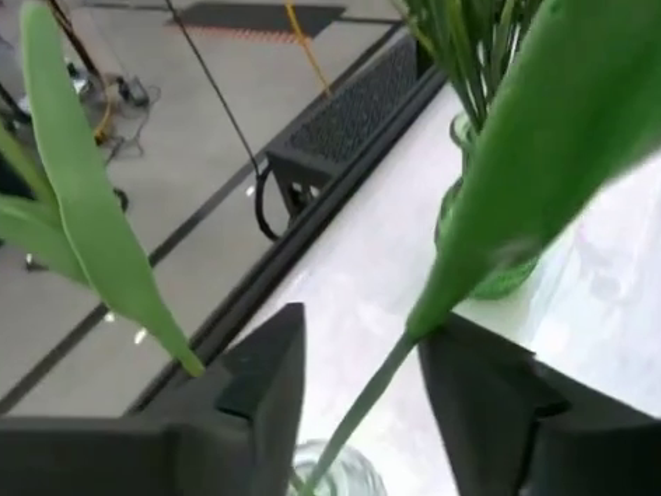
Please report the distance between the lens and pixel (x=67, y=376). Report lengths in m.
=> That's 1.500 metres.
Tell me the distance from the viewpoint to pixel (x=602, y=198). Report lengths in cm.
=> It's 39.0 centimetres away.
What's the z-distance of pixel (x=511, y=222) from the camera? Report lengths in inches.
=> 3.1 inches, roughly.
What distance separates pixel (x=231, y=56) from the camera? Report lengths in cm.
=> It's 295.8 centimetres away.
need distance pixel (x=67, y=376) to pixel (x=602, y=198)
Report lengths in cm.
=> I'd say 164.8 centimetres.
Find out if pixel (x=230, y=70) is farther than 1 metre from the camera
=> yes
